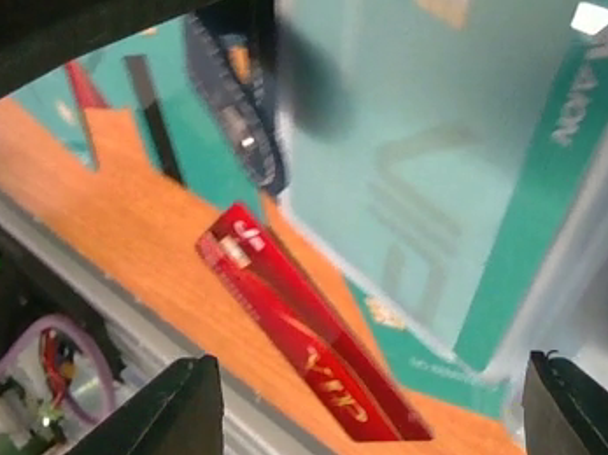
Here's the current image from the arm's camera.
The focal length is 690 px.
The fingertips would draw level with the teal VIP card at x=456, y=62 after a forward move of 1.8 centimeters.
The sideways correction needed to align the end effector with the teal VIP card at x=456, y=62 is 1.1 centimeters right.
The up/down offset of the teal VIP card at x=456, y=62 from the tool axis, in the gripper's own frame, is 4.2 centimeters up.
